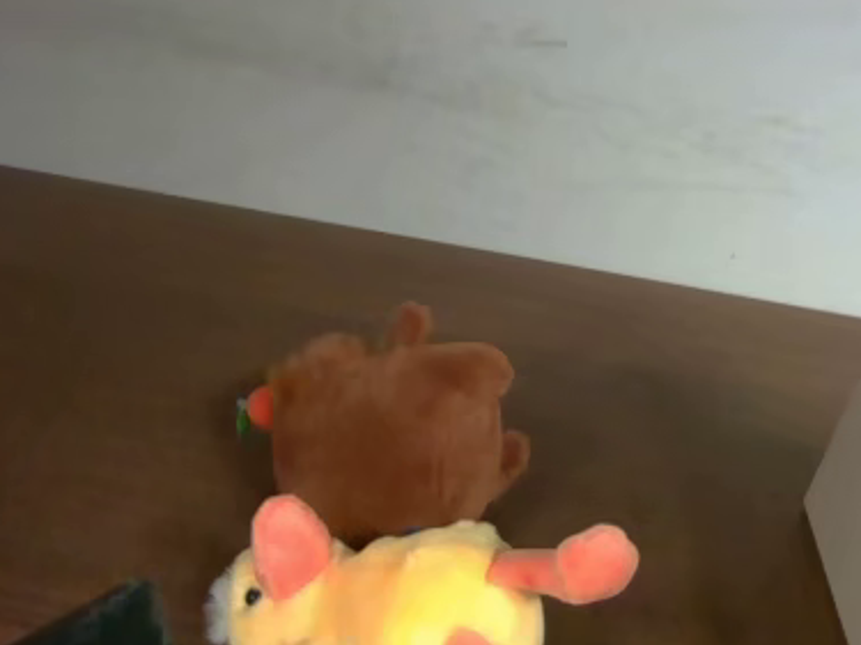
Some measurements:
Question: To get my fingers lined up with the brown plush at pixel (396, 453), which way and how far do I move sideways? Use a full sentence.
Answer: With respect to the gripper tips, the lateral displacement of the brown plush at pixel (396, 453) is 52 mm to the left.

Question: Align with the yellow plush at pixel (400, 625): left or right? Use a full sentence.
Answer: With the gripper as reference, the yellow plush at pixel (400, 625) sits to the left.

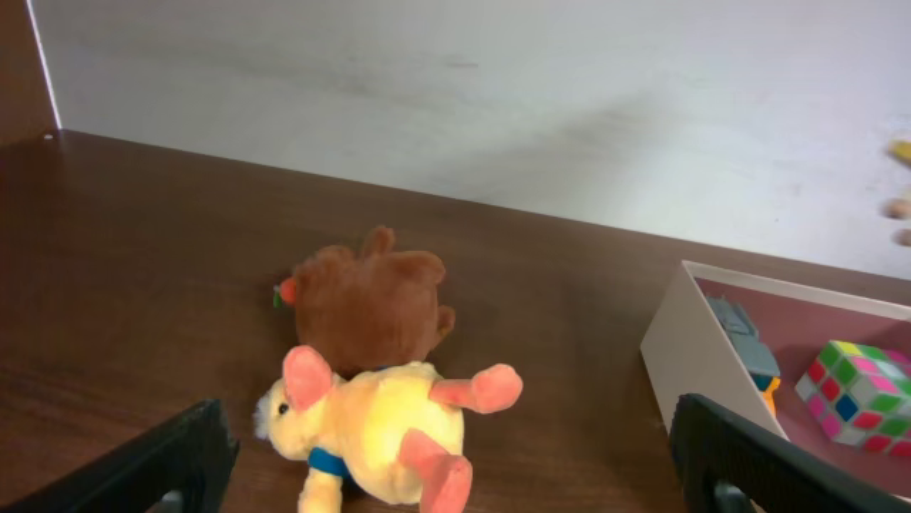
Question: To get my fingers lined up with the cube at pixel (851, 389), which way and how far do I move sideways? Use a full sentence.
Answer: With respect to the gripper tips, the lateral displacement of the cube at pixel (851, 389) is 292 mm to the right.

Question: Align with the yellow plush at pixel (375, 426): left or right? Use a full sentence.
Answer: With the gripper as reference, the yellow plush at pixel (375, 426) sits to the left.

